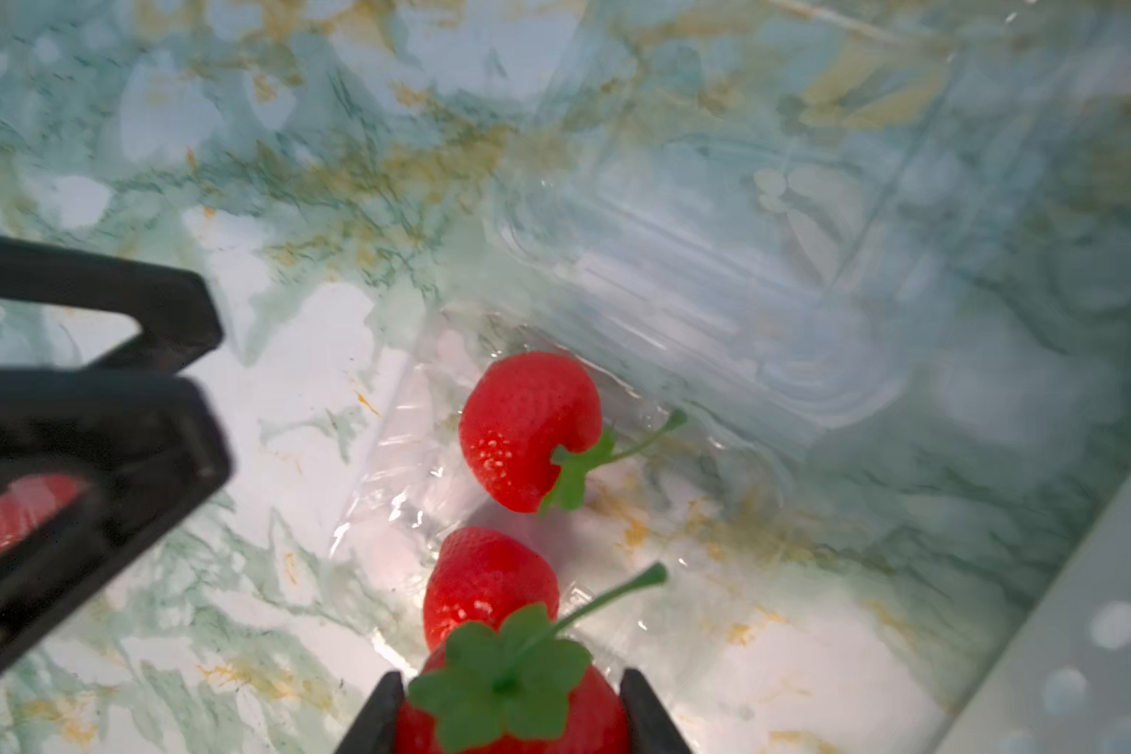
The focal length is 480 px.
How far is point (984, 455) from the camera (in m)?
0.112
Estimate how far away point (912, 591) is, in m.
0.119
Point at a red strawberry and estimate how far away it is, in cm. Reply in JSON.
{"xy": [490, 575], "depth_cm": 13.1}
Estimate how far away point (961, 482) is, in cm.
11.4
